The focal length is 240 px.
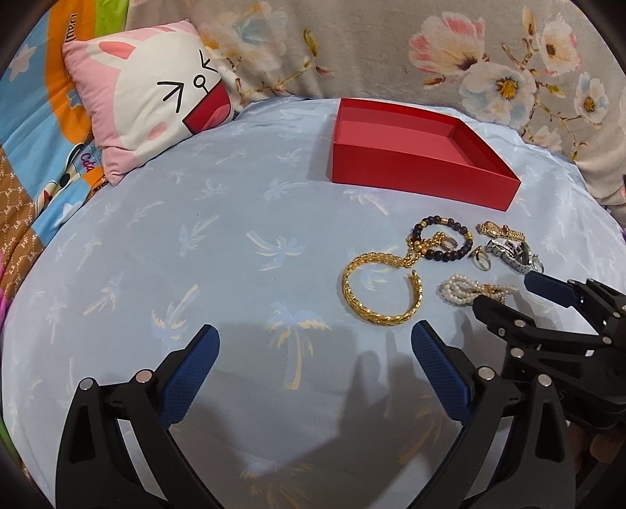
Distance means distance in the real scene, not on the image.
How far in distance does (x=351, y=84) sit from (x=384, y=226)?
0.445 metres

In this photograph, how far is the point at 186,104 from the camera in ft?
1.162

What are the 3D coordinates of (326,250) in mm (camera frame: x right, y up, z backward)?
(10, 3, -191)

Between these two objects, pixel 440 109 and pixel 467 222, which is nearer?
pixel 467 222

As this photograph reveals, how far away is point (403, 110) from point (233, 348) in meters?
0.463

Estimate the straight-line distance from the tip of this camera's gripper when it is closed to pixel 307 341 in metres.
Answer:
0.021

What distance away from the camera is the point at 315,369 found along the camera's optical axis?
0.128 m

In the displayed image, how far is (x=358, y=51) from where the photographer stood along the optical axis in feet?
1.246

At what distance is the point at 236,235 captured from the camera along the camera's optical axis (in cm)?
20.2

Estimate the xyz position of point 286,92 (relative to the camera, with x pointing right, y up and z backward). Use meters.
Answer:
(-0.064, 0.399, -0.497)

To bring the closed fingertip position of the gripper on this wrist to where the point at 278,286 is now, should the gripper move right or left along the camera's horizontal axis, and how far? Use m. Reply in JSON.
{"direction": "left", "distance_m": 0.024}

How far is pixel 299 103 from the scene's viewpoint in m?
0.438

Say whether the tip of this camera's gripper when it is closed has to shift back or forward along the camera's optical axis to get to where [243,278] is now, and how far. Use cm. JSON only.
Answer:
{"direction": "forward", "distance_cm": 4.1}

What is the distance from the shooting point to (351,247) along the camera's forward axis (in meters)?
0.194

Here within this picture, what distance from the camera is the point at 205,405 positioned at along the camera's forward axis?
108mm

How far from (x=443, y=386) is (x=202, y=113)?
55.2 centimetres

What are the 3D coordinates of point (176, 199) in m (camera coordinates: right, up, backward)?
(-0.160, 0.065, -0.245)

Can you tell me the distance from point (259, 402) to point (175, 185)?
0.277 metres

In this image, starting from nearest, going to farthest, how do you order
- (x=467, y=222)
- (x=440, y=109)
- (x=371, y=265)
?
(x=371, y=265), (x=467, y=222), (x=440, y=109)

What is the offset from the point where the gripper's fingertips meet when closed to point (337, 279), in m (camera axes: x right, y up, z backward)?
(0.018, 0.016, -0.041)

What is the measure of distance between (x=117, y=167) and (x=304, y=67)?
0.447 meters

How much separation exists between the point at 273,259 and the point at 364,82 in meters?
0.504

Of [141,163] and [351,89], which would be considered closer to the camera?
[141,163]

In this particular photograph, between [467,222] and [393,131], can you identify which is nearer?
[467,222]

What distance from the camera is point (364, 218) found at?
0.219 m

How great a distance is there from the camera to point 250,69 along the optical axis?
0.449 m

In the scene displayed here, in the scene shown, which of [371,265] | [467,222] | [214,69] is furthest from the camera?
[214,69]
